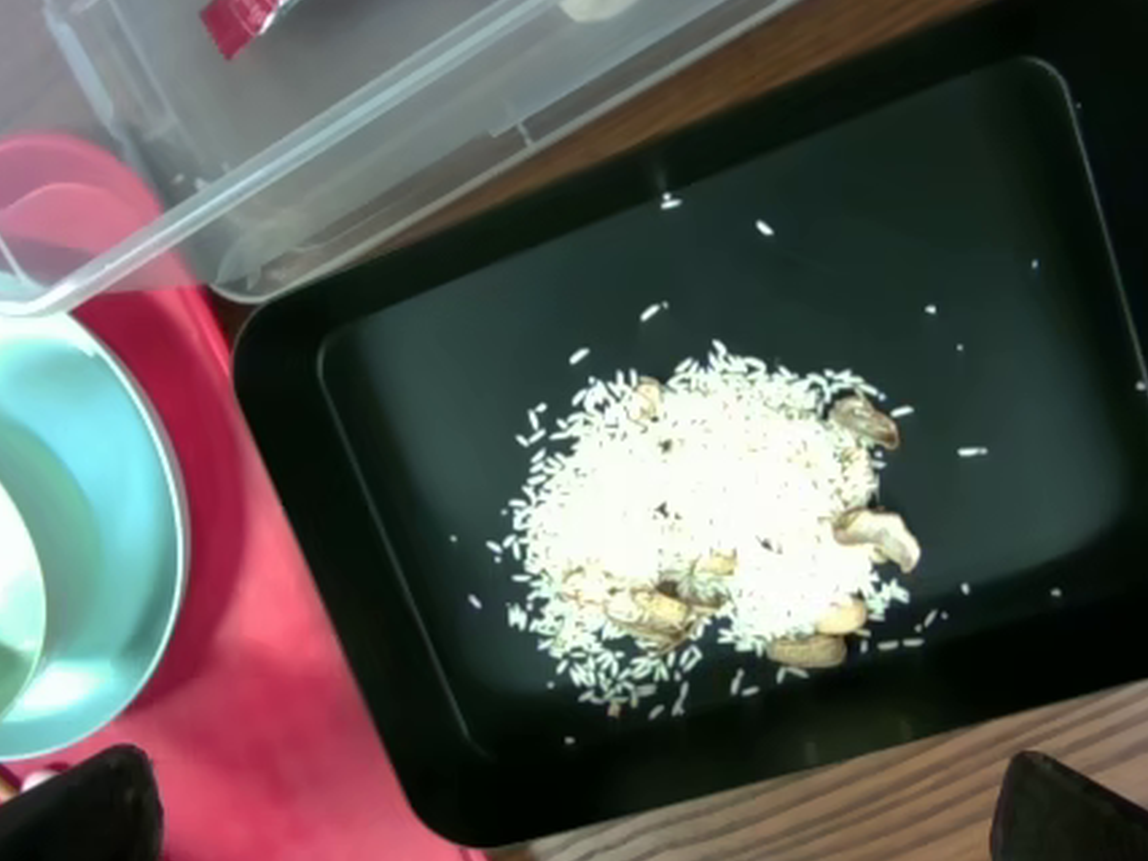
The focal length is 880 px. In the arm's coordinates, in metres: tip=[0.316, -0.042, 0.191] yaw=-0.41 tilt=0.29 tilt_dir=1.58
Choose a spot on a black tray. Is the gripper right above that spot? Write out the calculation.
Black tray: at (974, 173)
Spot straight below the gripper: (649, 480)
Gap right in the image ≈ 0.094 m
Gap up in the image ≈ 0.094 m
Image right, in the arm's axes = (cos(yaw), sin(yaw)) = (cos(-0.41), sin(-0.41)) = (0.917, -0.399)
Image up, in the arm's axes = (-sin(yaw), cos(yaw)) = (0.399, 0.917)
Move = gap right × image right + gap up × image up = 0.094 × (0.917, -0.399) + 0.094 × (0.399, 0.917) = (0.124, 0.049) m
Goal = tip + move = (0.316, -0.042) + (0.124, 0.049) = (0.440, 0.007) m
Length of the move = √(0.124² + 0.049²) = 0.133 m
Lined up (within 0.02 m)? 0.133 ≥ 0.02, so no
